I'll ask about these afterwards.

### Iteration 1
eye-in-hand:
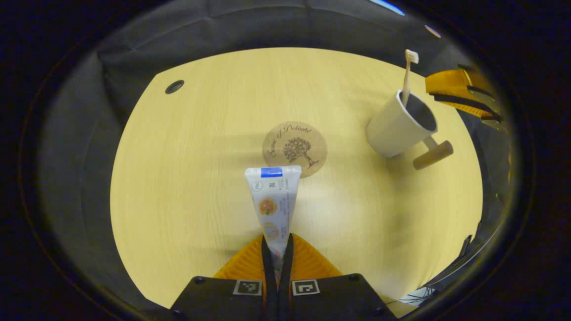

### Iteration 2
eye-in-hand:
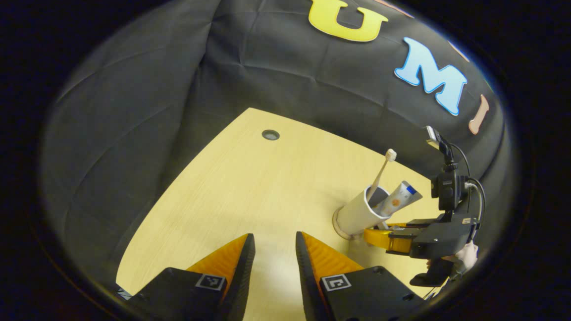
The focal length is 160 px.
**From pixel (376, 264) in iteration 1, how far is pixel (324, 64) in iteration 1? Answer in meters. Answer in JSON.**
{"result_m": 0.372}

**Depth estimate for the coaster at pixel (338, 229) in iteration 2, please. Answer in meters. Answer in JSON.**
{"result_m": 0.300}

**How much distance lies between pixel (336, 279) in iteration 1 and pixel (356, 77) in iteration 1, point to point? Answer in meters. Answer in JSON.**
{"result_m": 0.313}

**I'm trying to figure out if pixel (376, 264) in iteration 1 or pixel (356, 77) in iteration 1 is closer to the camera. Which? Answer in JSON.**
{"result": "pixel (376, 264) in iteration 1"}

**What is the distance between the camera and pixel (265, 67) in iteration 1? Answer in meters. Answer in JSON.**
{"result_m": 0.224}

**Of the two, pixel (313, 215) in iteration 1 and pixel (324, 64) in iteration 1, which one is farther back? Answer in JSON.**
{"result": "pixel (324, 64) in iteration 1"}

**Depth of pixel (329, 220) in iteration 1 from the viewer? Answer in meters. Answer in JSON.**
{"result_m": 0.156}

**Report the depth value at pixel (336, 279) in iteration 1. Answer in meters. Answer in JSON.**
{"result_m": 0.061}

